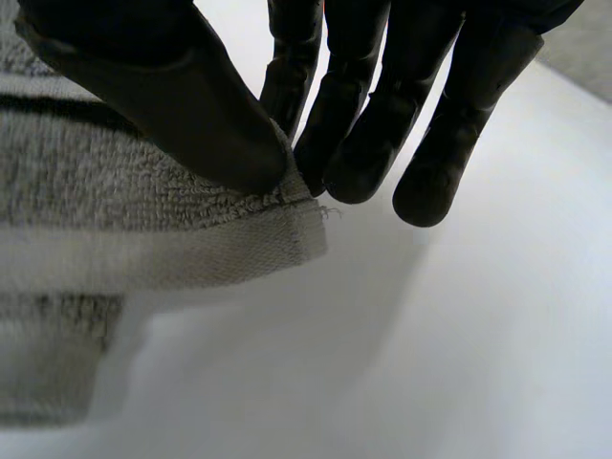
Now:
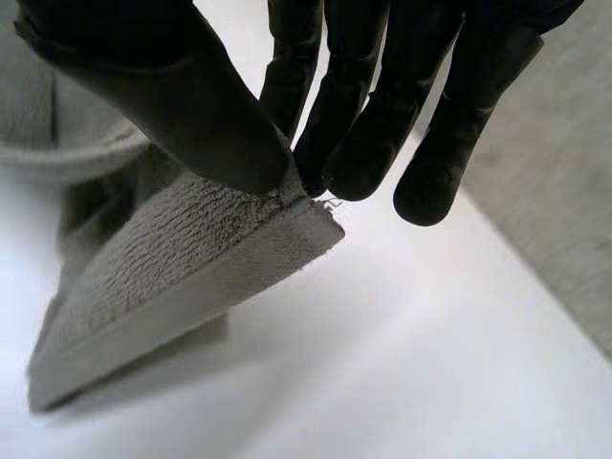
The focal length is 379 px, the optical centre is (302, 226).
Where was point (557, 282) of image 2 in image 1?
out of view
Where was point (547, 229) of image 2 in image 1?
out of view
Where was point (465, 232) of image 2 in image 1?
[542, 89]
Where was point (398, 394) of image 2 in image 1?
[578, 306]
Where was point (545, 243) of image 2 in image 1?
out of view
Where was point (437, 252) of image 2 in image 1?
[524, 113]
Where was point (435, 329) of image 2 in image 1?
[575, 204]
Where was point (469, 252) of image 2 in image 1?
[560, 109]
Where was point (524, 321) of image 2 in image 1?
out of view
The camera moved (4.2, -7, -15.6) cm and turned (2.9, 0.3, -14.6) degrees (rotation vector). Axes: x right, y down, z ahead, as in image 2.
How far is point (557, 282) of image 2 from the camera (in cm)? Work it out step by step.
In image 1: out of view, so can't triangulate
Estimated depth ≈ 58.5 cm
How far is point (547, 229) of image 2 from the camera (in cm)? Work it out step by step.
In image 1: out of view, so can't triangulate
Estimated depth ≈ 58.0 cm
